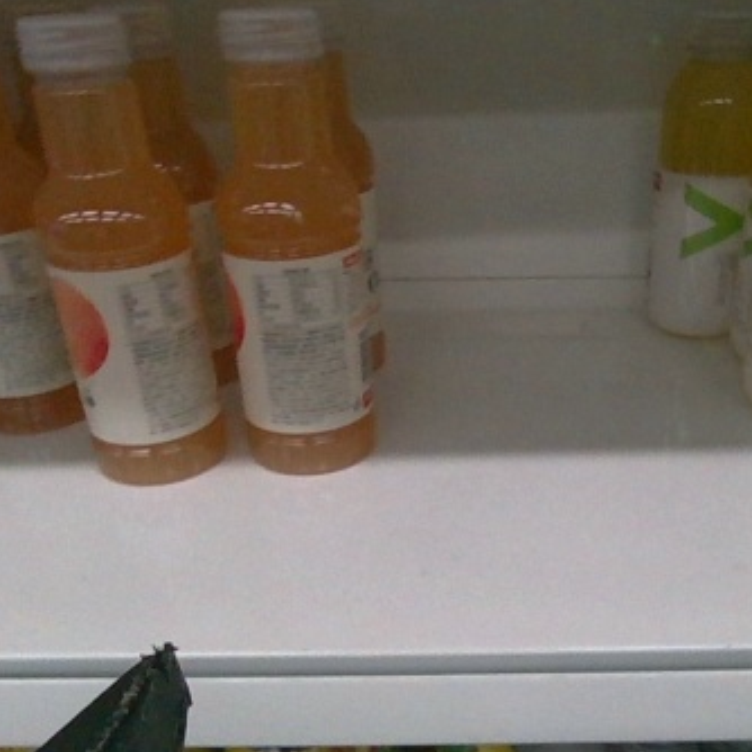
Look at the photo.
**Question:** What's the horizontal offset of the bottle near [113, 219] from the tool tip in this view?
**Answer:** 0.152 m left

**Question:** What's the forward offset of the bottle near [113, 219] from the fingertips along the tool axis?
**Answer:** 0.298 m

